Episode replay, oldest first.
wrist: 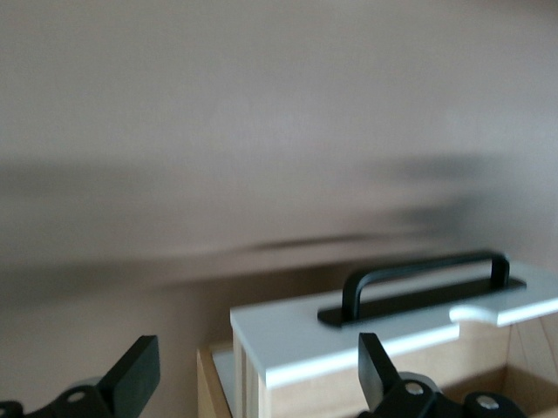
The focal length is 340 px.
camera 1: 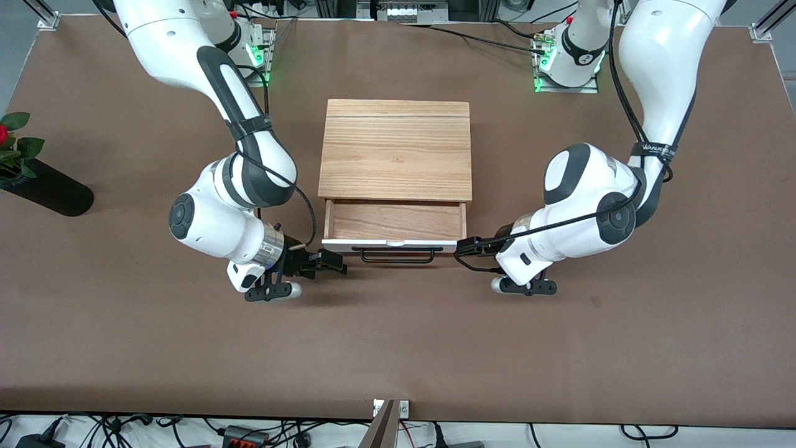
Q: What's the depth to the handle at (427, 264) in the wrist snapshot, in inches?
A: 10.7
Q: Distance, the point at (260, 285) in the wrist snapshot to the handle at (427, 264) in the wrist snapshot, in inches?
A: 6.9
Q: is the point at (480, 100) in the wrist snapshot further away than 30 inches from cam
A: No
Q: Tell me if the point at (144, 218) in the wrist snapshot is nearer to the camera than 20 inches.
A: Yes
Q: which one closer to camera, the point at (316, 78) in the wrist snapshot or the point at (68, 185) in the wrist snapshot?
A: point at (68, 185) in the wrist snapshot
